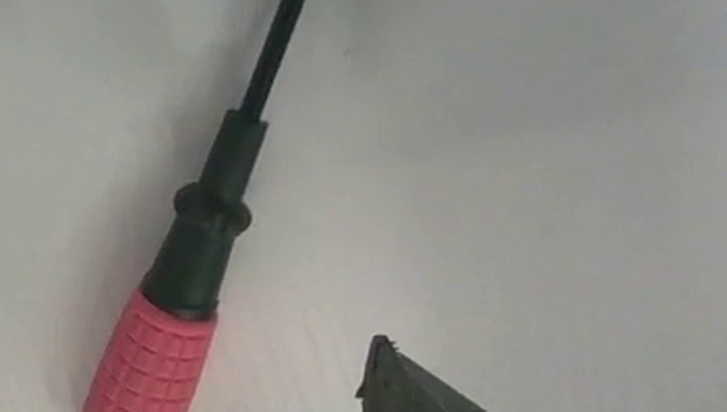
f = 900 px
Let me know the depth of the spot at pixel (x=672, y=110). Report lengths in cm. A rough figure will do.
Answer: It's 18 cm away.
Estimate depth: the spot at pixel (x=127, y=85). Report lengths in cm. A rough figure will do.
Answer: Approximately 18 cm.
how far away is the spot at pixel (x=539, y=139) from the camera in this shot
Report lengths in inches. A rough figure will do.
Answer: The camera is 7 in from the spot at pixel (x=539, y=139).
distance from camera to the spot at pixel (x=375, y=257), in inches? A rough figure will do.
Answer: 8 in, roughly.
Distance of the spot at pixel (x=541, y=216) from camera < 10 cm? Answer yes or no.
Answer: no
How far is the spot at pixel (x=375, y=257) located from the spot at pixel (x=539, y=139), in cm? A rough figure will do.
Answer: About 4 cm apart.
